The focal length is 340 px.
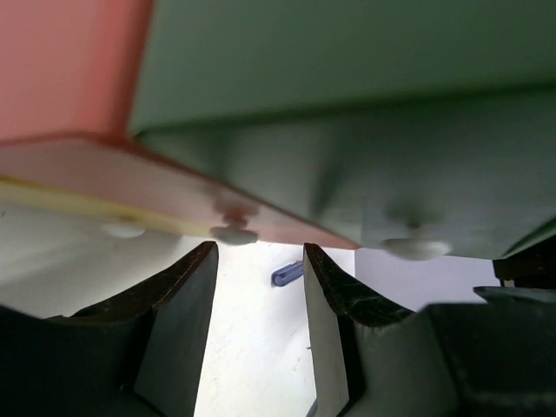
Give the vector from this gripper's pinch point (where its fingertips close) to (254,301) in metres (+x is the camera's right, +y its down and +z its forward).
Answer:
(-0.014, 0.086, 0.240)

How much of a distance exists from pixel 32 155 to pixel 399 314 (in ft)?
0.281

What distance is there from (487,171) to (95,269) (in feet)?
0.719

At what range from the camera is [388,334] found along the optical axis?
0.141 feet

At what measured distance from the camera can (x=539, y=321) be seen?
3.3 cm

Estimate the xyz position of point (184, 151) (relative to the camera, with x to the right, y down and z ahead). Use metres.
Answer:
(-0.016, -0.011, 0.062)

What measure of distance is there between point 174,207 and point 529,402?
10.8 centimetres

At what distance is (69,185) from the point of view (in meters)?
0.101

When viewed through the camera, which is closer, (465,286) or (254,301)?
(254,301)

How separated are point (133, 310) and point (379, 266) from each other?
0.819 metres

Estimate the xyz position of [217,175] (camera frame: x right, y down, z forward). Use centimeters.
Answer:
(-1.2, -0.8, 7.5)

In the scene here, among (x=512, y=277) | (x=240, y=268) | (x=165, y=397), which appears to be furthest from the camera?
(x=512, y=277)

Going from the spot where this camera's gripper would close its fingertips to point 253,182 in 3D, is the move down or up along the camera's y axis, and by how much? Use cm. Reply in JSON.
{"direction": "up", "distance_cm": 2.3}

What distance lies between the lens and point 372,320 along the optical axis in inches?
2.64

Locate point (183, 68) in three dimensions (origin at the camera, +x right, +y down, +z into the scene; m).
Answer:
(-0.014, -0.023, 0.054)

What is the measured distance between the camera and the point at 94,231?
212 millimetres

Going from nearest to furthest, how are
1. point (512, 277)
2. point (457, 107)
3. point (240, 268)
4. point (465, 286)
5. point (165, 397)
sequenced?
point (457, 107), point (165, 397), point (240, 268), point (512, 277), point (465, 286)

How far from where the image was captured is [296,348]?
19.58 inches

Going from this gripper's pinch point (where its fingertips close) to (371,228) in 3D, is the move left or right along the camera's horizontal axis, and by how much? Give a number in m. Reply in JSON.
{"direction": "right", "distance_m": 0.039}

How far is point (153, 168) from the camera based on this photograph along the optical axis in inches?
2.77

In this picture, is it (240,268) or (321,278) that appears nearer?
(321,278)

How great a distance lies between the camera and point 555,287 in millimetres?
356

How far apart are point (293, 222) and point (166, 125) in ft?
0.246

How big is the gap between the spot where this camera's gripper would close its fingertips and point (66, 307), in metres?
0.130

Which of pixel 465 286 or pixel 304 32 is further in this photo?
pixel 465 286

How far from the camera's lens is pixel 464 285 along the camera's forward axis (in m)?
0.760

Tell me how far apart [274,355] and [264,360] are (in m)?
0.025
